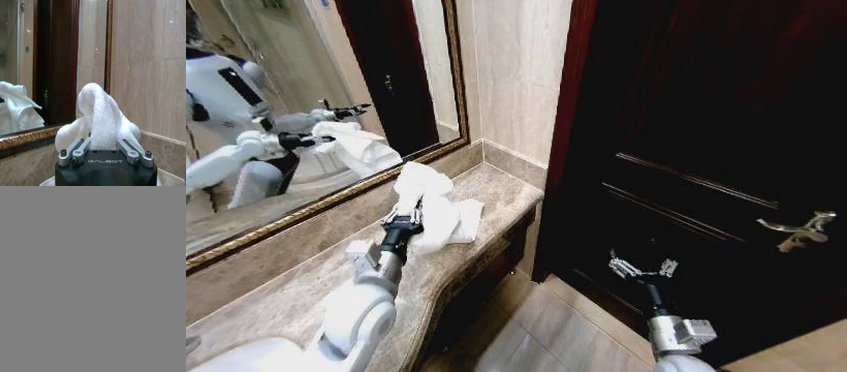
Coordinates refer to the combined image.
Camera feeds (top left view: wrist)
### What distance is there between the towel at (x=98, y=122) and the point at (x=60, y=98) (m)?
1.142 m

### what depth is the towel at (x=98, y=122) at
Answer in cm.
18.4 cm

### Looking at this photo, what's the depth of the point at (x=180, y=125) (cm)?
55.1 cm

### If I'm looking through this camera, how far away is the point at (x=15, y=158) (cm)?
36.6 cm

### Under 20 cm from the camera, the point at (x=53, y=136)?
No

